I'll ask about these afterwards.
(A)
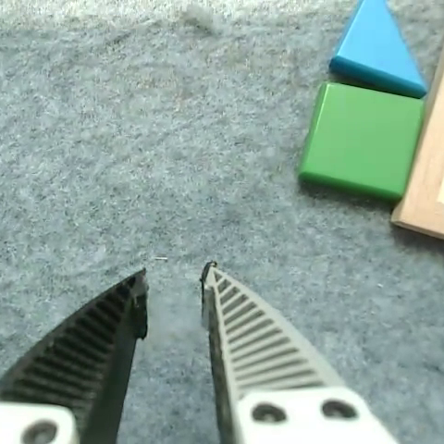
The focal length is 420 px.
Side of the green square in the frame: right.
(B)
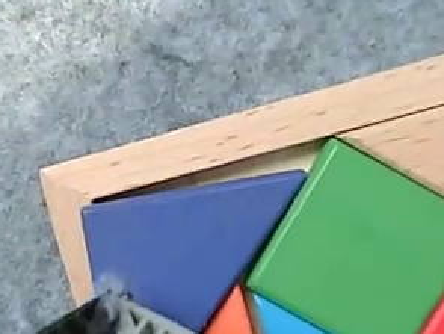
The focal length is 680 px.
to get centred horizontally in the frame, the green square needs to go left.
